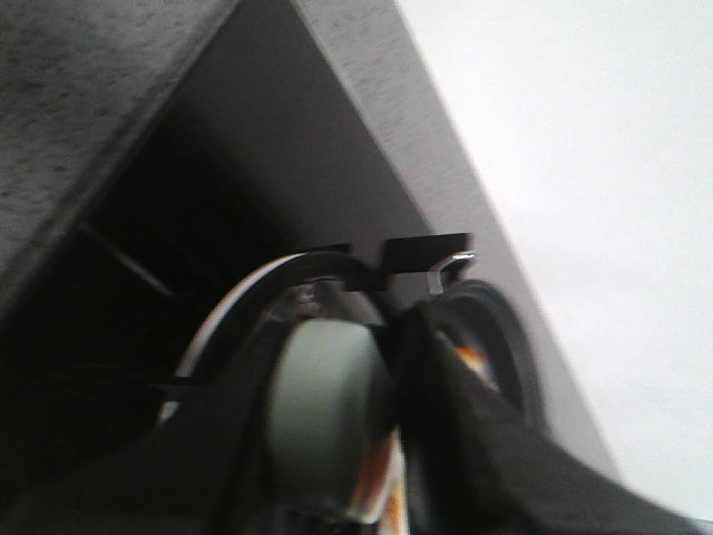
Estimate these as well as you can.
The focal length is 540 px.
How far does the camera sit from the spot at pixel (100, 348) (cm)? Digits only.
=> 17.8
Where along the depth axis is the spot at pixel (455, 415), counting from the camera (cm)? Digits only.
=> 8.5
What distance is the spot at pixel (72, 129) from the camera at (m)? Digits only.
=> 0.179
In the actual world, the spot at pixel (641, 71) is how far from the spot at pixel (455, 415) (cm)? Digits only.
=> 33.8
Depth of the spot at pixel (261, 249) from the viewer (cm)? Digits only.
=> 24.3
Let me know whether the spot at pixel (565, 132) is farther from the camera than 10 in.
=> Yes
